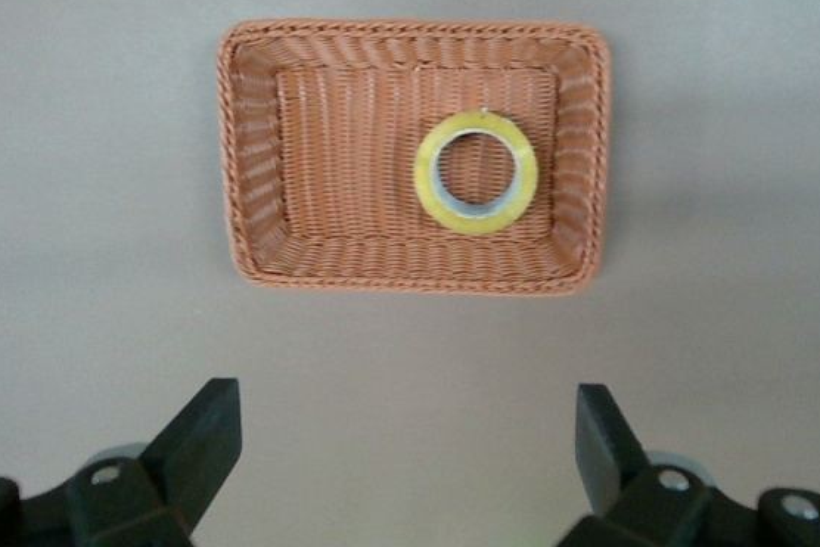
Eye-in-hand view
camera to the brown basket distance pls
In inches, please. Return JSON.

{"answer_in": 22.1}

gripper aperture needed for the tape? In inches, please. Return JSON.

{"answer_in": 4.4}

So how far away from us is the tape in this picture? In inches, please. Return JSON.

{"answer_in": 20.9}

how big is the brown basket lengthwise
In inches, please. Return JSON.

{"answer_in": 13.6}

